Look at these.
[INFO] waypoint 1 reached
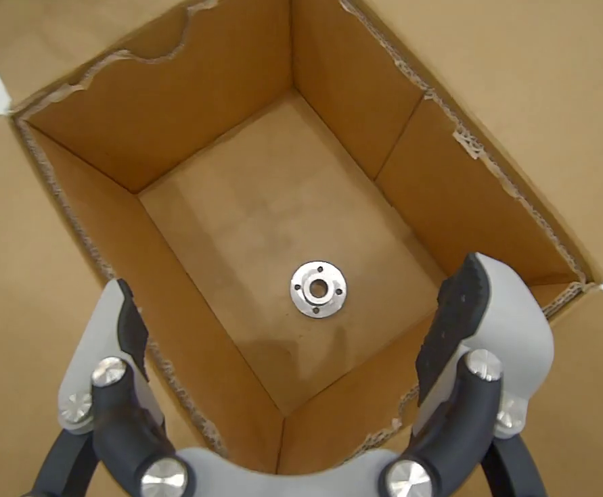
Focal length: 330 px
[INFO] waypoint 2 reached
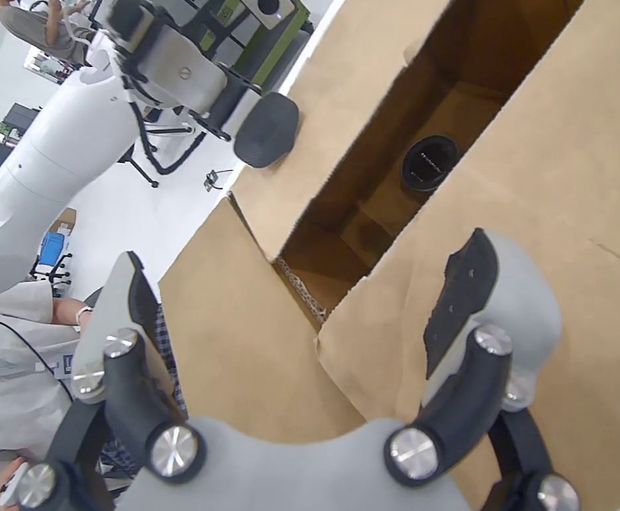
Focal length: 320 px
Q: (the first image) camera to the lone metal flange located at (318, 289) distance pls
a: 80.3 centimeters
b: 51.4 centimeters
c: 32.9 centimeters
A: c
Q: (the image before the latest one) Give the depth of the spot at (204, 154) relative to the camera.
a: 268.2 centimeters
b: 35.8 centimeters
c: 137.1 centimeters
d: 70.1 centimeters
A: b
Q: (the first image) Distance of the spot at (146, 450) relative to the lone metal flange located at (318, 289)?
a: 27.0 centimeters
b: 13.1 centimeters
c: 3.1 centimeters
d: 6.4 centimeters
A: a
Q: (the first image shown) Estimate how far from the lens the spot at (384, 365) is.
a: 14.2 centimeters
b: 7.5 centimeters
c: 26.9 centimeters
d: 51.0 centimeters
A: c
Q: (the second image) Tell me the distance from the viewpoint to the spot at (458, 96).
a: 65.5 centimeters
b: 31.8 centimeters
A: b
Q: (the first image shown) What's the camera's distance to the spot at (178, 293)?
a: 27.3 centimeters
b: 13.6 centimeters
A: a
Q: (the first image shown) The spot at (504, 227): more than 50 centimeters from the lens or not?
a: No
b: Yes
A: a
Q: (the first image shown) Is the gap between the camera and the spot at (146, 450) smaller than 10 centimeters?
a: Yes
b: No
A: a
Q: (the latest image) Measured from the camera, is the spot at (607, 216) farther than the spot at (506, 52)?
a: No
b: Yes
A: a
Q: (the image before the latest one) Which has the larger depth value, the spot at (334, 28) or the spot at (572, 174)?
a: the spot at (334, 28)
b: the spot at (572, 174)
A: a
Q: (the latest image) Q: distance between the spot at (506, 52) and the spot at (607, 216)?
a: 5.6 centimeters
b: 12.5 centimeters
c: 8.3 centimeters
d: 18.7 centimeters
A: d
